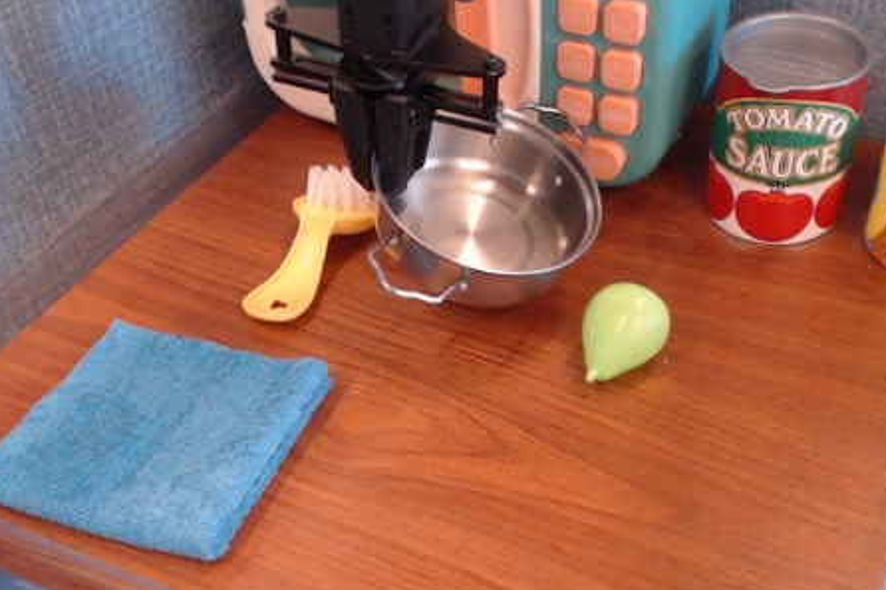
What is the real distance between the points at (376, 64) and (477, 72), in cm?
4.1
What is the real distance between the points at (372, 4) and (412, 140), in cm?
5.6
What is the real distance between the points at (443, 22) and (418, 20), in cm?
2.2
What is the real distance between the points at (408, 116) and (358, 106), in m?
0.022
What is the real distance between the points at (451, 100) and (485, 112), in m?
0.016
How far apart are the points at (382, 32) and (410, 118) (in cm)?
3.5
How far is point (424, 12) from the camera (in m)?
0.475
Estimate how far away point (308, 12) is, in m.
0.494
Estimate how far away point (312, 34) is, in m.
0.482
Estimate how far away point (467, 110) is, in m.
0.484
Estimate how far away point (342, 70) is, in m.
0.491
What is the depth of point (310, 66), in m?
0.500
